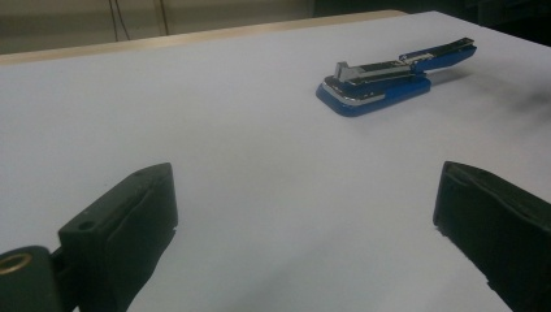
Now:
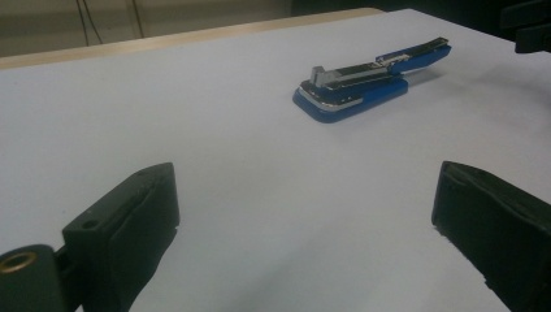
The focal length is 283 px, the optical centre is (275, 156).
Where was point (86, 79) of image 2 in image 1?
[121, 70]
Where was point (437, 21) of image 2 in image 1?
[463, 22]
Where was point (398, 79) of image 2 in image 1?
[420, 78]
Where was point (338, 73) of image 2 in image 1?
[361, 69]
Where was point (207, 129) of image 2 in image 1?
[233, 119]
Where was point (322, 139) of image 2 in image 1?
[344, 132]
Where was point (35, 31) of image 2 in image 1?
[70, 29]
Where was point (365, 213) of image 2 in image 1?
[385, 203]
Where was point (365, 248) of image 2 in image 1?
[384, 235]
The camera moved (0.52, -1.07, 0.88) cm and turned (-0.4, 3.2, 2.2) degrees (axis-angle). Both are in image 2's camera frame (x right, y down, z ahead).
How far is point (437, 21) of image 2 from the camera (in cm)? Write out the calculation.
Same point in image 1: (463, 22)
Lens distortion: small
With the camera's turn undone = (463, 22) rotated by (0.4, -3.2, -2.2) degrees = (437, 18)
Disparity in y = 18 - 21 = -3 px, too small to triangulate
Estimated depth ≈ 53.4 cm
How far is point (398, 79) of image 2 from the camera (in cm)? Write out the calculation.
Same point in image 1: (420, 78)
Lens distortion: small
With the camera's turn undone = (420, 78) rotated by (0.4, -3.2, -2.2) degrees = (398, 73)
Disparity in y = 73 - 79 = -6 px, too small to triangulate
Estimated depth ≈ 31.6 cm
